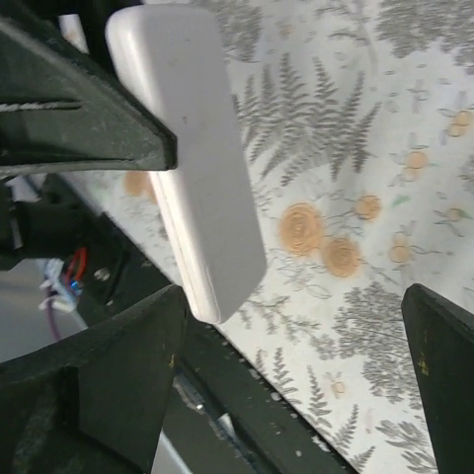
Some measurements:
**The gripper must shift which way to line up with the white remote control, left or right?
[a] left
[b] right**
a

**Going 2.9 cm along the direction the fingers point: short of the white remote control still?
[a] No
[b] Yes**
b

